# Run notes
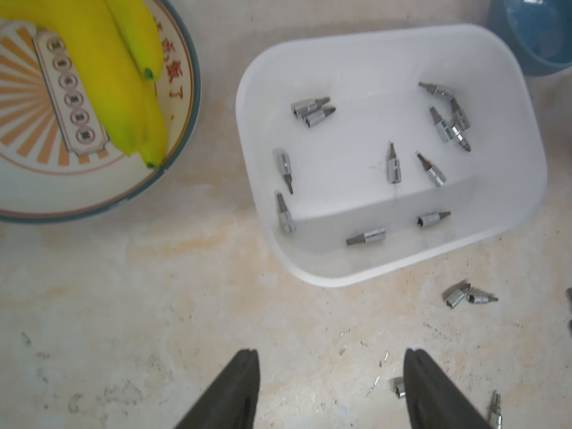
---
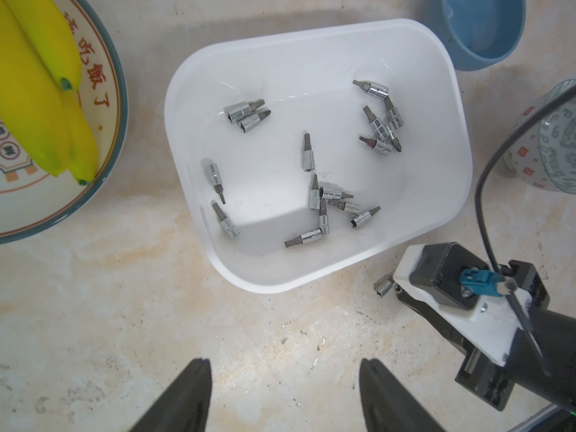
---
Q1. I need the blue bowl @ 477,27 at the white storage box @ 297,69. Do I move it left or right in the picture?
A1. Left

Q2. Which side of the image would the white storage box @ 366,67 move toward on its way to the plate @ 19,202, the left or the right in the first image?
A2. Left

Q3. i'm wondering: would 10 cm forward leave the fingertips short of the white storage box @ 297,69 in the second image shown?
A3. Yes

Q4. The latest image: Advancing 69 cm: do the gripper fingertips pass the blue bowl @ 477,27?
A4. Yes

